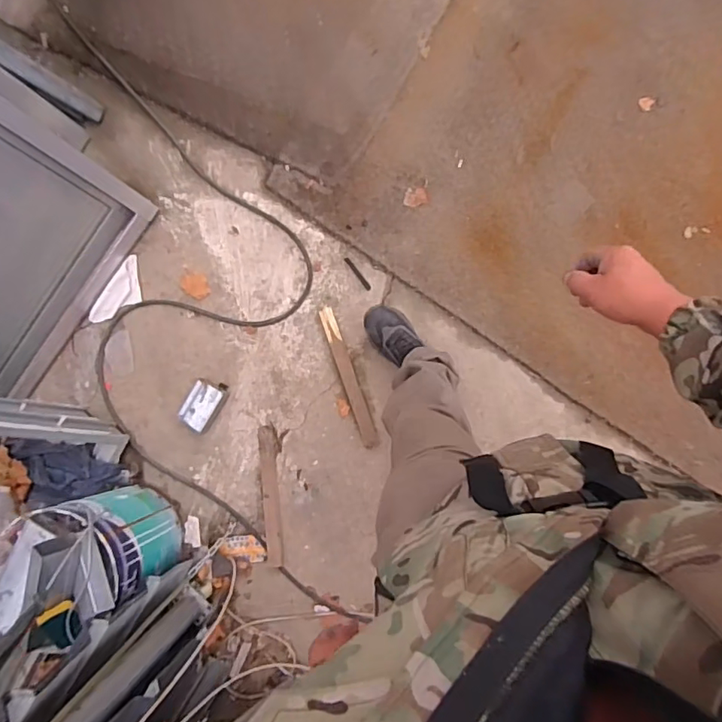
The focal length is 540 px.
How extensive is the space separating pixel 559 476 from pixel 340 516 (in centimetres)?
102.7

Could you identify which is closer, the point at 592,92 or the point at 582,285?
the point at 582,285

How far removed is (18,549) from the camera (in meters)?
1.095

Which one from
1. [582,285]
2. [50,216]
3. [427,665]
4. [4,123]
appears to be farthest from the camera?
[50,216]

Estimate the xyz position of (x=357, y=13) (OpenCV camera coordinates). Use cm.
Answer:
(-0.9, -90.2, 142.5)

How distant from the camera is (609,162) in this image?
1374mm

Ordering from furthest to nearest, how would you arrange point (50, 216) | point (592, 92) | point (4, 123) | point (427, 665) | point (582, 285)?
point (50, 216) > point (592, 92) > point (4, 123) > point (582, 285) > point (427, 665)

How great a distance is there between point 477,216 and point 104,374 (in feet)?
3.606

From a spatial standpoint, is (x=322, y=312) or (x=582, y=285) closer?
(x=582, y=285)

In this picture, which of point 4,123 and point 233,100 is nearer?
point 4,123

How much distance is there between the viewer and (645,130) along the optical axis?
1.370 meters

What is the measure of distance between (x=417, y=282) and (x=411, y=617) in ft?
3.809

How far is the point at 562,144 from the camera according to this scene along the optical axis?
137.6 cm

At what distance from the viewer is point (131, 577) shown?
1.162m

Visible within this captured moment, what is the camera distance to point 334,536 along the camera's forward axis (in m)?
1.402

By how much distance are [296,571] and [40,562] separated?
2.019ft

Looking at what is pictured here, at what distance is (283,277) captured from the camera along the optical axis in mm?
1437

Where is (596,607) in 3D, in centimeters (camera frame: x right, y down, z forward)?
(12.1, 12.6, 27.4)

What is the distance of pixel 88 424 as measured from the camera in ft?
4.340

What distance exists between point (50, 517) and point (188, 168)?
36.89 inches

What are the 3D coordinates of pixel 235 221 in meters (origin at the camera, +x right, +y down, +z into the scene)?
(-0.338, -0.373, 1.446)

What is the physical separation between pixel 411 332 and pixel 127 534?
0.805 meters

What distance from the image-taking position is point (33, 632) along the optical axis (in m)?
1.049
